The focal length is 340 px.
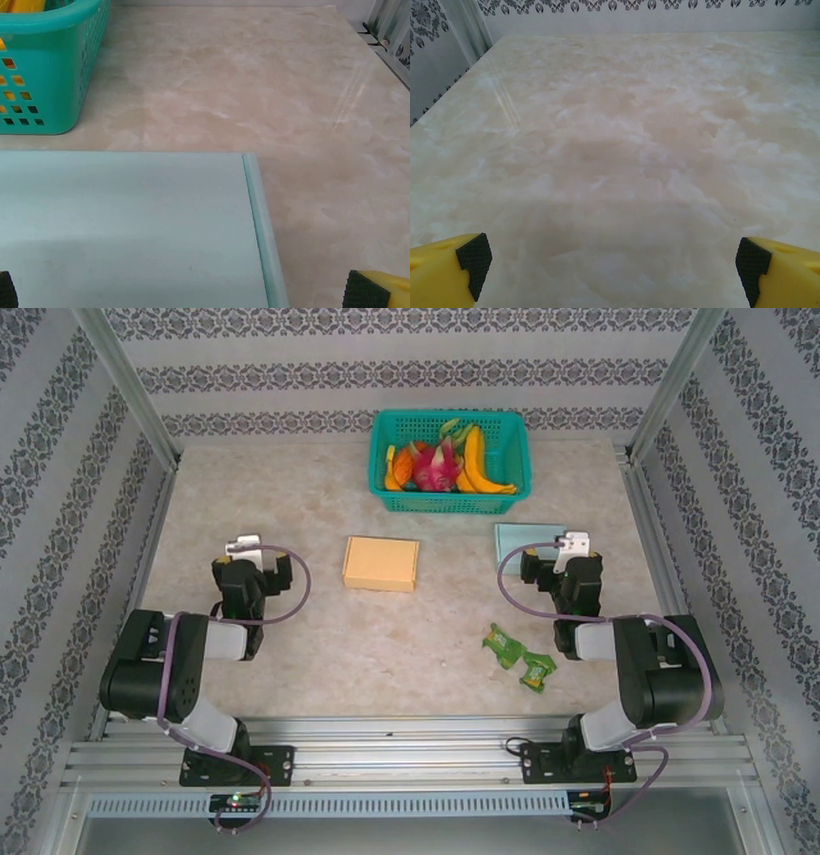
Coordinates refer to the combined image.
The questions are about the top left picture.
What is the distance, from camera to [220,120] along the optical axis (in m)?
0.28

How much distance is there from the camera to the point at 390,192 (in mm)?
238

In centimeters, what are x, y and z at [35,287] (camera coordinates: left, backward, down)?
(6.7, -13.0, 5.3)

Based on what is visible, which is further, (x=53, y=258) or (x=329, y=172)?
(x=329, y=172)

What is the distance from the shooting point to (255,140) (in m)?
0.26

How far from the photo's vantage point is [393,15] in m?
0.44

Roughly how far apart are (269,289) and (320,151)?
0.15 meters

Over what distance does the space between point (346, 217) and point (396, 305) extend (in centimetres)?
15.2

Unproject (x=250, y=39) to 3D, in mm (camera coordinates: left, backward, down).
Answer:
(-49, -379, -125)

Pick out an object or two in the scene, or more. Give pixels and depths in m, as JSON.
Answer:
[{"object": "teal fruit basket", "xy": [7, 69], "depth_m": 0.188}, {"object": "flat pale-green paper box", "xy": [110, 243], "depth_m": 0.146}]

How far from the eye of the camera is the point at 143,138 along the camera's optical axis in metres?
0.26

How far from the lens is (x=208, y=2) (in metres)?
0.43

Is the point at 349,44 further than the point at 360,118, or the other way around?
the point at 349,44

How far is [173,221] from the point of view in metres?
0.16

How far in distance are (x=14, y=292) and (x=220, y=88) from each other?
0.25 meters

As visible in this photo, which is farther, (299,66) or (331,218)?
(299,66)

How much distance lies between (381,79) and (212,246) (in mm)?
277

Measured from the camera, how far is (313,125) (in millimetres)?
283
